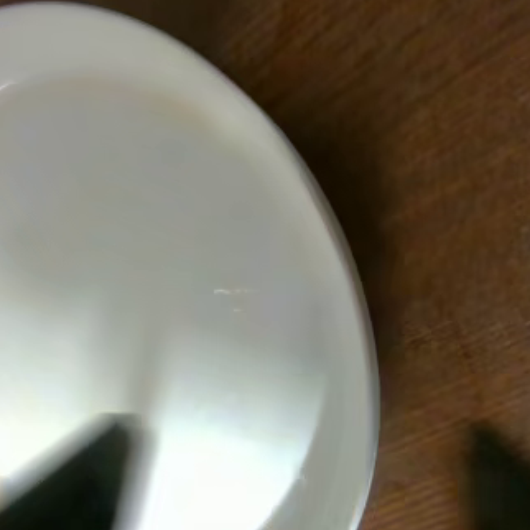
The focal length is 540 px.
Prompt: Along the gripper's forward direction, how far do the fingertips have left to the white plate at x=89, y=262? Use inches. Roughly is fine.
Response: 3 inches.

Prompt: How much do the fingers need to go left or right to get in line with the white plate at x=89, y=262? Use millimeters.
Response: Left by 64 millimeters.

